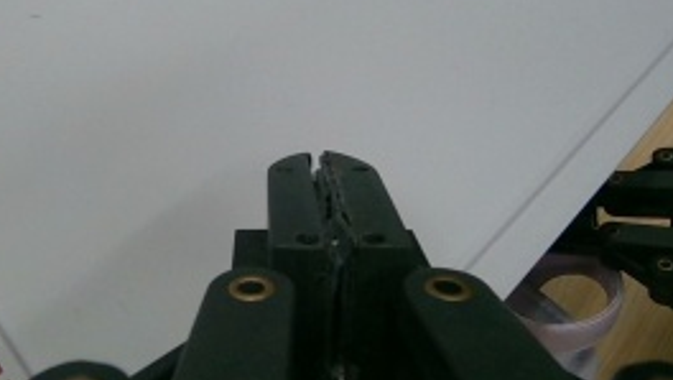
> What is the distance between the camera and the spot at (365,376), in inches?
3.2 in.
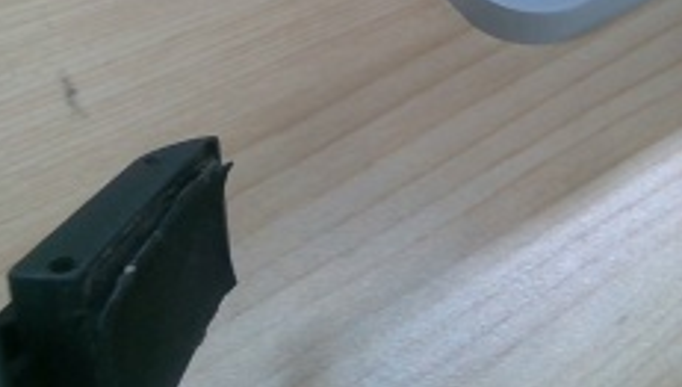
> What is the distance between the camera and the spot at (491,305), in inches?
5.3 in.
